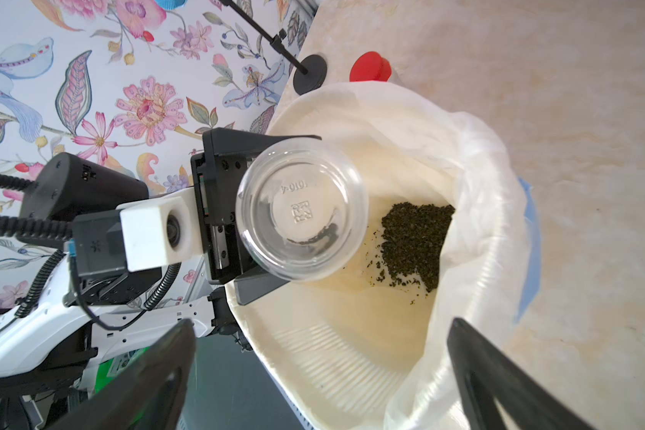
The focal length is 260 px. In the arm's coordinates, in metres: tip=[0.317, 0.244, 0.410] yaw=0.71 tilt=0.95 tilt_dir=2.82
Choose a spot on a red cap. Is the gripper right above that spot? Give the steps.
Red cap: at (371, 69)
Where the gripper would land: (469, 294)
Gap right in the picture ≈ -0.079 m
Gap up in the picture ≈ 0.337 m
Picture right, in the arm's axes = (cos(yaw), sin(yaw)) = (cos(0.71), sin(0.71)) = (0.758, 0.652)
Picture up, in the arm's axes = (-sin(yaw), cos(yaw)) = (-0.652, 0.758)
Move = gap right × picture right + gap up × picture up = -0.079 × (0.758, 0.652) + 0.337 × (-0.652, 0.758) = (-0.280, 0.204) m
Target = tip + move = (0.317, 0.244) + (-0.280, 0.204) = (0.037, 0.448) m
Length of the move = √((-0.280)² + 0.204²) = 0.346 m
Lined up (within 0.02 m)? 0.346 ≥ 0.02, so no
